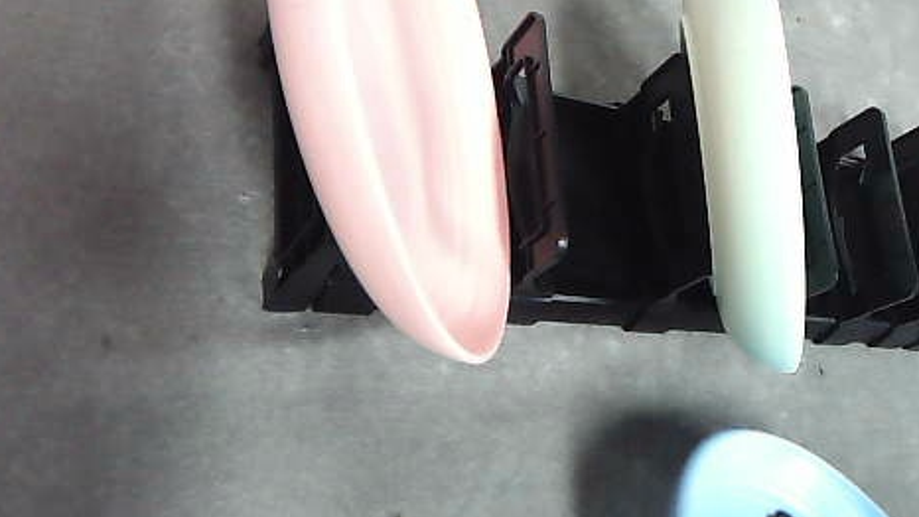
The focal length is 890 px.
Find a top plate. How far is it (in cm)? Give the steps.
Position in the image: (734, 26)
Edges: (703, 145), (793, 134)
Apparent size = √((793 - 703)² + (145 - 134)²) = 91 px
True size ≈ 3.3 cm
Depth = focal length × true size / apparent size = 890 × 3.3 / 91 = 32.3 cm
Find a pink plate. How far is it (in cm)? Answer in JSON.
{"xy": [383, 60], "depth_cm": 30.3}
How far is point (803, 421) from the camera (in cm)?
49.4
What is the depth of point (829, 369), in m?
0.516
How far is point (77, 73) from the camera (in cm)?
33.9
